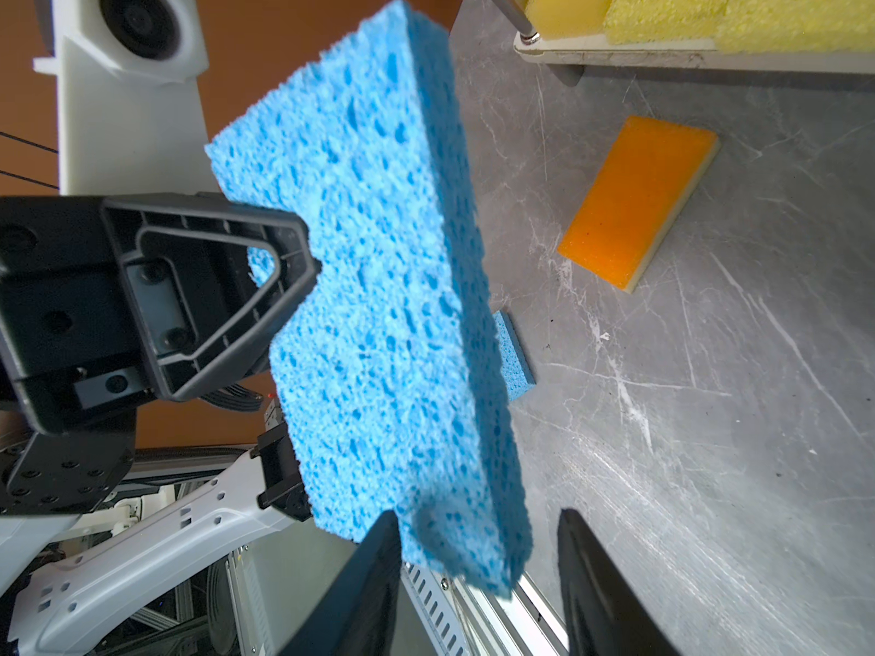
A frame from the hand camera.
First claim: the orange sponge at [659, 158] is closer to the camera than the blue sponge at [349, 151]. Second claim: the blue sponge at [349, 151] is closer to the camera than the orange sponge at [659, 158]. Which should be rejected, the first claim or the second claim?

the first claim

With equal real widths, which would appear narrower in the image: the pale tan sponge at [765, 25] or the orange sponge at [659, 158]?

the orange sponge

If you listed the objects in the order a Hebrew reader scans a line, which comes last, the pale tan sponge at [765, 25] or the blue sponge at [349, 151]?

the blue sponge

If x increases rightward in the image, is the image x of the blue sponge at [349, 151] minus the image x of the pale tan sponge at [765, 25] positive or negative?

negative

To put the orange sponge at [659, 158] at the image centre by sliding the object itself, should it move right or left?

left

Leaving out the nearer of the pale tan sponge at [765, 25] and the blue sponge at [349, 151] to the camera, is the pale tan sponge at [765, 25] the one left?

yes

